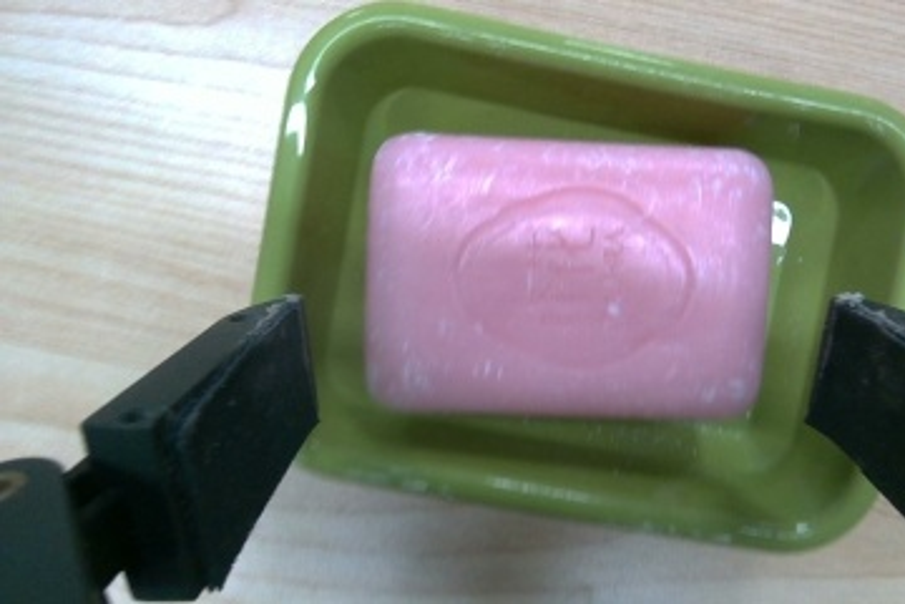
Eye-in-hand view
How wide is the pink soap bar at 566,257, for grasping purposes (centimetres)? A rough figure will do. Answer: About 5 centimetres.
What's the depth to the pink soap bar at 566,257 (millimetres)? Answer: Approximately 95 millimetres.
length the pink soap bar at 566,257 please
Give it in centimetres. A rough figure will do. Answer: Maybe 7 centimetres.
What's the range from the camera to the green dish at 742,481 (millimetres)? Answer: The camera is 125 millimetres from the green dish at 742,481.
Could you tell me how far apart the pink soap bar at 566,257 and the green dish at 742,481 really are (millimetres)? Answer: Looks like 72 millimetres.
